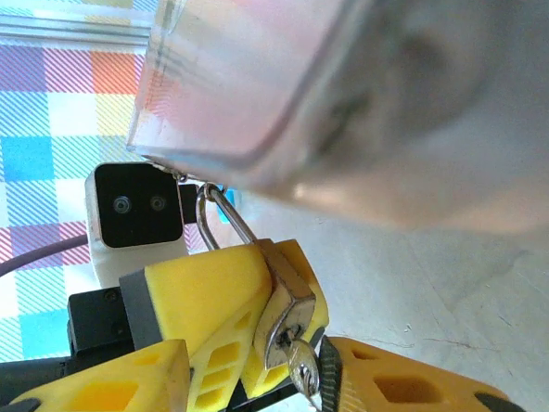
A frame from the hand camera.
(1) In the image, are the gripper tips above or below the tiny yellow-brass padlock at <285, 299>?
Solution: below
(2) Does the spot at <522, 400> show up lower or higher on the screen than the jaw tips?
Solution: lower
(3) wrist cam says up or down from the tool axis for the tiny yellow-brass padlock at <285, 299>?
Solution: up
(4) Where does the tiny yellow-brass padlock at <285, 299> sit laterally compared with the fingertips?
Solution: right 0.3 in
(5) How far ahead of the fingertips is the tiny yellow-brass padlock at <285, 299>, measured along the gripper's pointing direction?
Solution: 0.4 in
